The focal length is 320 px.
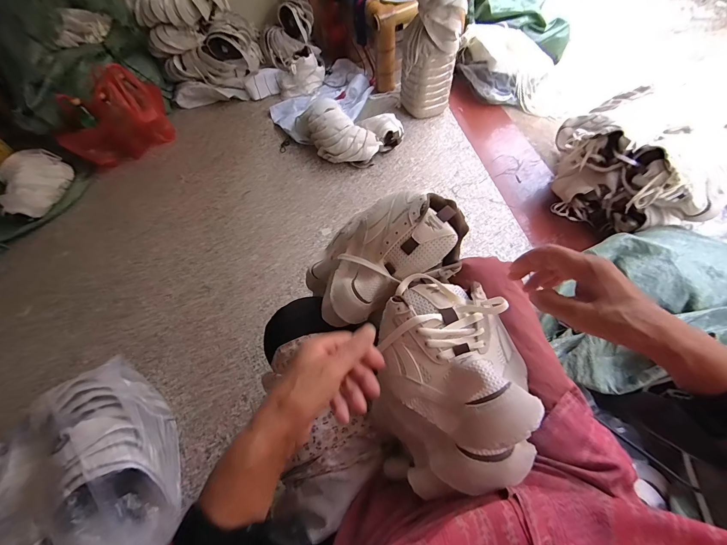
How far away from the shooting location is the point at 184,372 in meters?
0.858

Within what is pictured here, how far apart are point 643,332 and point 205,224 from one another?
118.7cm

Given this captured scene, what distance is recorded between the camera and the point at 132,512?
1.942ft

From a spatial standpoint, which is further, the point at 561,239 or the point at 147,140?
the point at 147,140

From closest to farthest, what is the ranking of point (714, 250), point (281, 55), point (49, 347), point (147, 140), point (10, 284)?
1. point (714, 250)
2. point (49, 347)
3. point (10, 284)
4. point (147, 140)
5. point (281, 55)

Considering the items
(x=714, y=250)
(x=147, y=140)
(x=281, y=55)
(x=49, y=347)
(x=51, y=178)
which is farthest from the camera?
(x=281, y=55)

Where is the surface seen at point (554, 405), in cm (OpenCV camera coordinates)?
(22.2, 15.4, 37.0)

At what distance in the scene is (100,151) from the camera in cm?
122.5

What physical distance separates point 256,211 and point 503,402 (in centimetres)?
106.9

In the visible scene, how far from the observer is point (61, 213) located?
3.710ft

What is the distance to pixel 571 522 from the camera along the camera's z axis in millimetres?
208

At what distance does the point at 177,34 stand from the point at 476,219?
4.984 ft

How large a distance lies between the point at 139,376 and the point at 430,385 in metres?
0.819

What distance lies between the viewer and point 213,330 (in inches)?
36.14

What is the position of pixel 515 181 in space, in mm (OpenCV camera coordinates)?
(547, -330, 1149)

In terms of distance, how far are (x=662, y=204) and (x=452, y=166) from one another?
623 mm

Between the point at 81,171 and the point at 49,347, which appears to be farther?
the point at 81,171

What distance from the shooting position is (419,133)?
1324 millimetres

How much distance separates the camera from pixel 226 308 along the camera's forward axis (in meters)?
0.956

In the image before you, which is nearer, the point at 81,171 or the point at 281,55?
the point at 81,171

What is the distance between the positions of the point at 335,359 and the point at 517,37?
176.6 centimetres

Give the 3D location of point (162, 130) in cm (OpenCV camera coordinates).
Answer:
(-86.1, -61.1, 136.8)

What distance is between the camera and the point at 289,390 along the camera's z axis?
0.842ft
